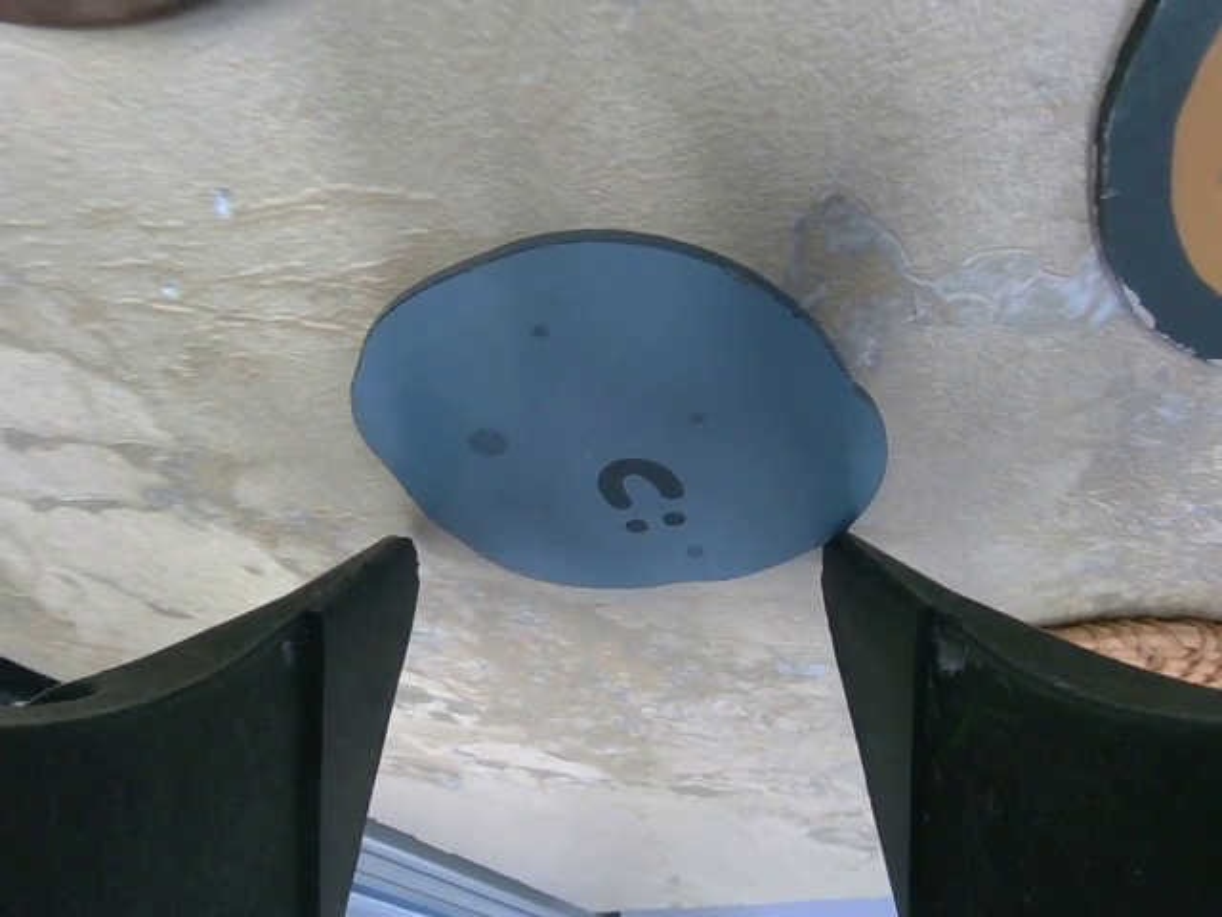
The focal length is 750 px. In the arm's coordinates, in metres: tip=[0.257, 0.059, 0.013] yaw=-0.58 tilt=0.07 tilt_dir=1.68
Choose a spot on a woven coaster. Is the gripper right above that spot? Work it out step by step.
Woven coaster: at (1180, 648)
Where the gripper would land: (618, 548)
Gap right in the picture: about 0.121 m
Gap up in the picture: about -0.025 m
Picture right, in the arm's axes = (cos(yaw), sin(yaw)) = (cos(-0.58), sin(-0.58)) = (0.836, -0.548)
Picture up, in the arm's axes = (-sin(yaw), cos(yaw)) = (0.548, 0.836)
Move = gap right * picture right + gap up * picture up = 0.121 * (0.836, -0.548) + (-0.025) * (0.548, 0.836) = (0.087, -0.087) m
New position = tip + move = (0.257, 0.059) + (0.087, -0.087) = (0.344, -0.028) m
Length of the move = sqrt(0.087^2 + (-0.087)^2) = 0.123 m
Lined up (within 0.02 m)? 0.123 >= 0.02, so no
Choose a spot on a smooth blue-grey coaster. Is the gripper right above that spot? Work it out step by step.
Smooth blue-grey coaster: at (608, 409)
Where the gripper would land: (618, 548)
Gap right in the picture: about -0.001 m
Gap up in the picture: about 0.039 m
Picture right, in the arm's axes = (cos(yaw), sin(yaw)) = (cos(-0.58), sin(-0.58)) = (0.836, -0.548)
Picture up, in the arm's axes = (-sin(yaw), cos(yaw)) = (0.548, 0.836)
Move = gap right * picture right + gap up * picture up = -0.001 * (0.836, -0.548) + 0.039 * (0.548, 0.836) = (0.021, 0.033) m
New position = tip + move = (0.257, 0.059) + (0.021, 0.033) = (0.278, 0.092) m
Length of the move = sqrt(0.021^2 + 0.033^2) = 0.039 m
Lined up (within 0.02 m)? 0.039 >= 0.02, so no
